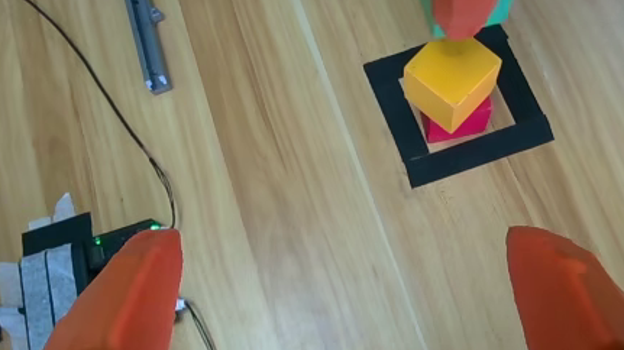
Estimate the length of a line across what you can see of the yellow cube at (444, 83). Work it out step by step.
Actual span ≈ 5.0 cm
Opposite edges: (421, 109), (480, 44)
Apparent span = √((480 - 421)² + (109 - 44)²) = 88 px
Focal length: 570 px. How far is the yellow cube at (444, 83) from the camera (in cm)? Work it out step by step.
Distance from the camera = focal length · actual span / apparent span = 570 · 5.0 / 88 = 32.4 cm
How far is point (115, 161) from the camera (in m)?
0.428
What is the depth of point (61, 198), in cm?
42.7
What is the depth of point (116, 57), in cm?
45.0
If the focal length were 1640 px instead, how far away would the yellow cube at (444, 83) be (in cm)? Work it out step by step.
Distance from the camera = focal length · actual span / apparent span = 1640 · 5.0 / 88 = 93.2 cm
